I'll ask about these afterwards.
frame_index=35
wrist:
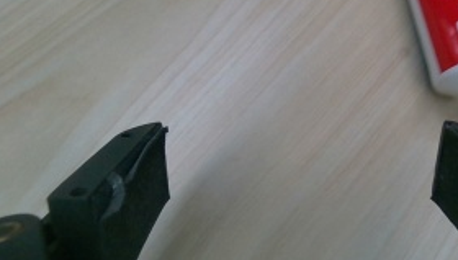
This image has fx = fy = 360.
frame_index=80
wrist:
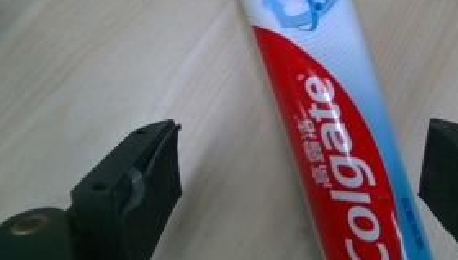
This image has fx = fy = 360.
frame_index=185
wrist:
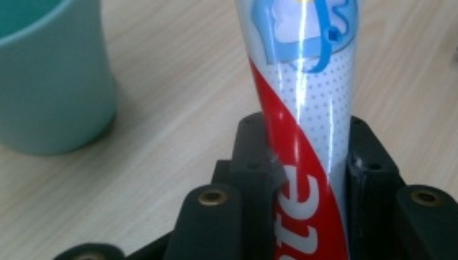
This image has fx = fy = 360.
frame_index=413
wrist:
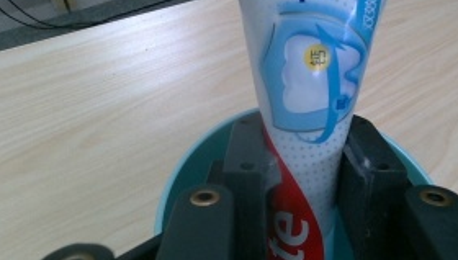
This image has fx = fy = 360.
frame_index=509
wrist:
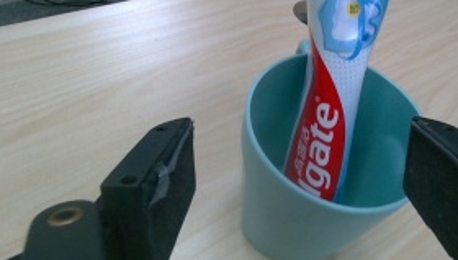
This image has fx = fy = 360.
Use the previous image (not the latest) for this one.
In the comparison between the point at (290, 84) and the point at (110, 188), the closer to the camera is the point at (290, 84).
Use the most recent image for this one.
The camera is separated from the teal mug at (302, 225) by 153 mm.
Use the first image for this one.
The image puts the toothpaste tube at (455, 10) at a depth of 140 mm.
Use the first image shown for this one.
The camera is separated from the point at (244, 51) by 163 mm.
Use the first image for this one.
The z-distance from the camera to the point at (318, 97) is 161 mm.
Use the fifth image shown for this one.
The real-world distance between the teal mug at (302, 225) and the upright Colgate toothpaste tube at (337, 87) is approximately 61 mm.
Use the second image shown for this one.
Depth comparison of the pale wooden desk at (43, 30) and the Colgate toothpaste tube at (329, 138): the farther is the pale wooden desk.
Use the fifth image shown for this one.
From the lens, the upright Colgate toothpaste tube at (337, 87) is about 143 mm away.
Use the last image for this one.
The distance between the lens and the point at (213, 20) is 345 mm.
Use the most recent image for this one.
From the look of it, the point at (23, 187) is 232 mm from the camera.
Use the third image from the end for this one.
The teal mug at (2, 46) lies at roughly 116 mm from the camera.
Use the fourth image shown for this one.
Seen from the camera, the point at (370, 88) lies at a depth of 275 mm.
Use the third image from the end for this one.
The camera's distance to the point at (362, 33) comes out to 272 mm.
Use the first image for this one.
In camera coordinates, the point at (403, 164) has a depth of 158 mm.
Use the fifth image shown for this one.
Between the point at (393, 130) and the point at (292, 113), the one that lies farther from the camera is the point at (292, 113).
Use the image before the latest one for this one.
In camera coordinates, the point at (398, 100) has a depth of 269 mm.
